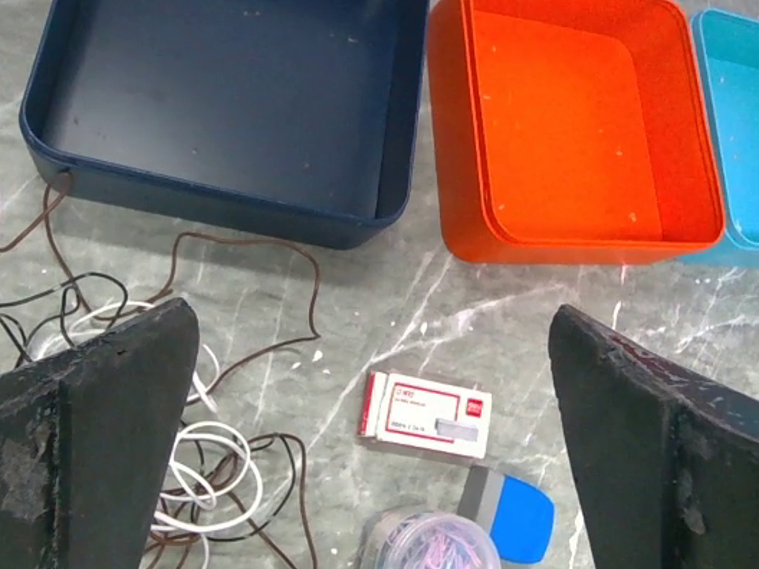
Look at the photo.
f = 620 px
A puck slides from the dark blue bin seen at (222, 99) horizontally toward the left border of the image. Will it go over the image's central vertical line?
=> no
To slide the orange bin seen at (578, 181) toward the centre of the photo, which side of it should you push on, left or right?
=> right
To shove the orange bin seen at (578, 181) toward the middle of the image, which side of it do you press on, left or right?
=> right
